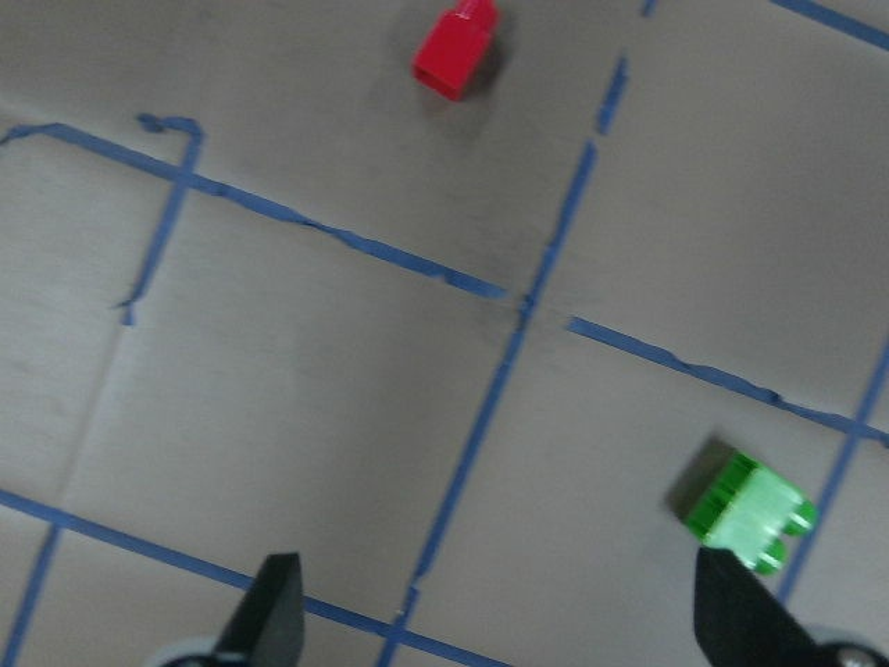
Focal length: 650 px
lateral correction for the red block (inches; use signs: + is right): -0.4
end effector to the red block axial (inches): 9.4
the red block vertical offset from gripper line, gripper frame (inches; positive means up): +7.9
